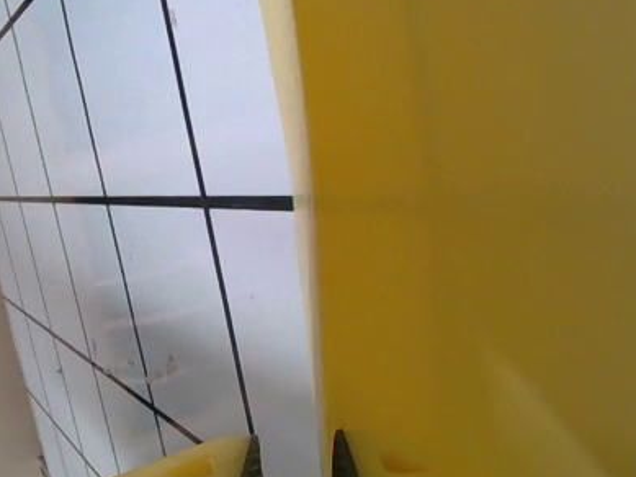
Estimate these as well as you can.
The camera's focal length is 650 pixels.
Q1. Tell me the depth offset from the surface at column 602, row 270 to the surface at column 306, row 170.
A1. 0.055 meters

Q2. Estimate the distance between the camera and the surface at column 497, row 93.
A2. 0.104 meters

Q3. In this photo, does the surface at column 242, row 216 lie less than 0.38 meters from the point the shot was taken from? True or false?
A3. true

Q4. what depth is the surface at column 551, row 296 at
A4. 0.105 meters

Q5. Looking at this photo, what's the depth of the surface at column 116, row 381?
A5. 0.345 meters

